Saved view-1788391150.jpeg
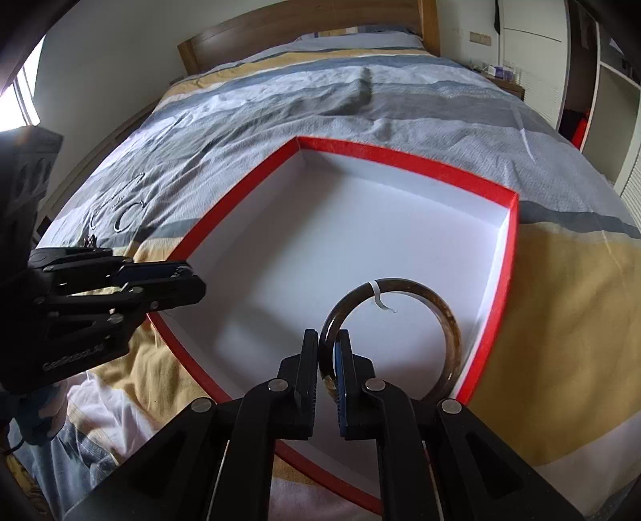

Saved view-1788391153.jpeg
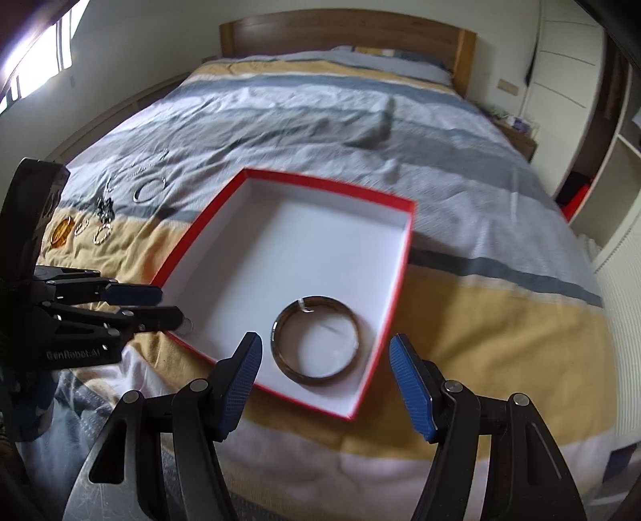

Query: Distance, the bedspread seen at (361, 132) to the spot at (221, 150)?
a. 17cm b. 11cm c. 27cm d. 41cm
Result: c
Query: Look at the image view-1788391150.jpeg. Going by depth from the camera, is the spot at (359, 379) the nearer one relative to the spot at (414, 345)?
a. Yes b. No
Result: a
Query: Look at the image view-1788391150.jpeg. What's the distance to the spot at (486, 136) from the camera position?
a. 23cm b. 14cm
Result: a
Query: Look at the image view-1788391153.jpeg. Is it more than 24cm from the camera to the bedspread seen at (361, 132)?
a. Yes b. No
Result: a
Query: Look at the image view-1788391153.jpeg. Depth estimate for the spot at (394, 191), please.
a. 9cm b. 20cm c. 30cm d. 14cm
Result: c
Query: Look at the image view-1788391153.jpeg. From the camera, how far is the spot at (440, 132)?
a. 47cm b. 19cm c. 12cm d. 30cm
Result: a
